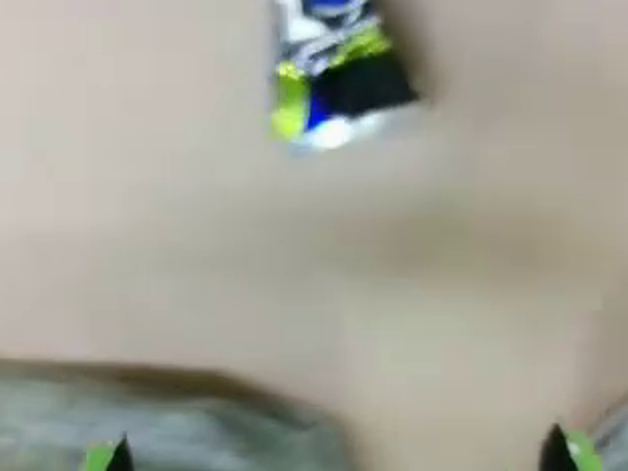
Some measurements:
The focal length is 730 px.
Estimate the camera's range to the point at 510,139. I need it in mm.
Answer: 247 mm
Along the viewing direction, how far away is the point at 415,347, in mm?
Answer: 275 mm
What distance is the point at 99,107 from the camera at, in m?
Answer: 0.280 m
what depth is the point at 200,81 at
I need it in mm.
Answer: 268 mm
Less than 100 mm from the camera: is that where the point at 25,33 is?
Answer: no
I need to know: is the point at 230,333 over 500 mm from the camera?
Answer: no
